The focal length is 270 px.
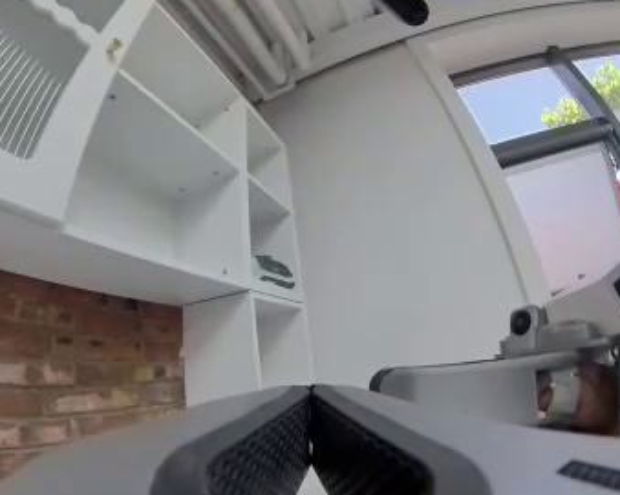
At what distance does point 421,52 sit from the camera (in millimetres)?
1448

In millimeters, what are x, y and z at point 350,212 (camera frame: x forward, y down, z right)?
(1323, -169, 196)

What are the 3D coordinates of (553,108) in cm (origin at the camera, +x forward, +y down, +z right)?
(134.8, -91.4, 160.7)

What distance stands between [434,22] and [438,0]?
23.1 cm

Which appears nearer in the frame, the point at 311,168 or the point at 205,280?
the point at 205,280

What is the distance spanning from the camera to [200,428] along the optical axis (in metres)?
0.069

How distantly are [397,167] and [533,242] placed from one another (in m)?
0.699

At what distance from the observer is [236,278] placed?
602 millimetres

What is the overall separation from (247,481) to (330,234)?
127.7 centimetres

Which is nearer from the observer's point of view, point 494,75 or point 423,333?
point 423,333

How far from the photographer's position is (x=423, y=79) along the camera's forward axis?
1.391m

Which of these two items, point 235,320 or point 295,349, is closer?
point 235,320

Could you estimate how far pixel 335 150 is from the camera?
1470mm

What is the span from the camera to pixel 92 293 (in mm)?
556

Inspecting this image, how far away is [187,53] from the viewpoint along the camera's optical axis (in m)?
0.675

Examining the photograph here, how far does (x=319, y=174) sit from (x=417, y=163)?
51.7 cm

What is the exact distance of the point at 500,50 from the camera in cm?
146.2
